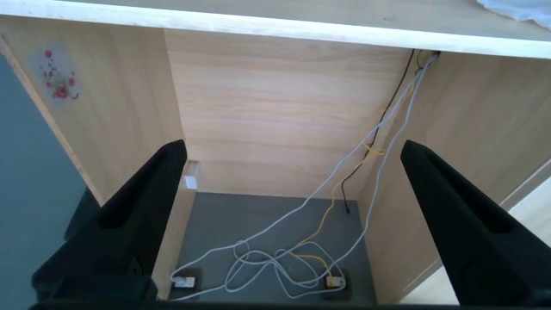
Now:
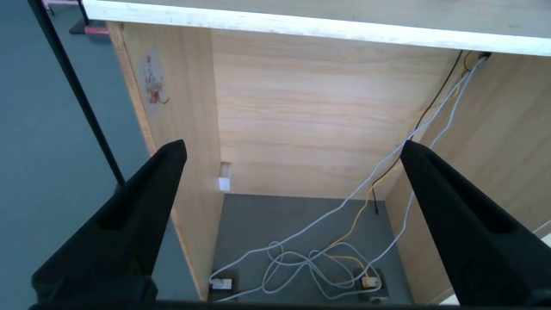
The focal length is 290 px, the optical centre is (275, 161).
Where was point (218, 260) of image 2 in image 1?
[182, 258]
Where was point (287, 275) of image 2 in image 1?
[250, 273]
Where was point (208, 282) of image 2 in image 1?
[170, 280]
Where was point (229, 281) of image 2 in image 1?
[192, 279]
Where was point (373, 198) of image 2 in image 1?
[343, 197]
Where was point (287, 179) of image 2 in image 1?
[257, 178]
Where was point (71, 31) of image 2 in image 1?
hidden
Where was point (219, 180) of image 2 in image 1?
[186, 178]
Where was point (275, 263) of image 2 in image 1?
[239, 261]
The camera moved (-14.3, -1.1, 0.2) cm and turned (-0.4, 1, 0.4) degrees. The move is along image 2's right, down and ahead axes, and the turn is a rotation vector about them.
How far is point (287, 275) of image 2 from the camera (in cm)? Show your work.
Match in image 1: (250, 273)
Lens distortion: small
Corrected for the turn = (250, 273) rotated by (0.4, -1, -0.4) degrees = (246, 271)
Parallax in x = 246 − 287 = -41 px
Pixels from centre = 246 − 275 = -29 px
Depth = (focal length × move right − pixels from centre × move ahead) ÷ parallax = (290 × (-14.3) − (-29) × 0.2) ÷ (-41) = (-4147 − (-5.8)) ÷ (-41) = -4141.2 ÷ (-41) = 101.0 cm
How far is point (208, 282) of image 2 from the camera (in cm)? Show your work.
Match in image 1: (170, 280)
Lens distortion: small
Corrected for the turn = (170, 280) rotated by (0.4, -1, -0.4) degrees = (165, 279)
Parallax in x = 165 − 208 = -43 px
Pixels from centre = 165 − 275 = -110 px
Depth = (focal length × move right − pixels from centre × move ahead) ÷ parallax = (290 × (-14.3) − (-110) × 0.2) ÷ (-43) = (-4147 − (-22)) ÷ (-43) = -4125 ÷ (-43) = 95.9 cm
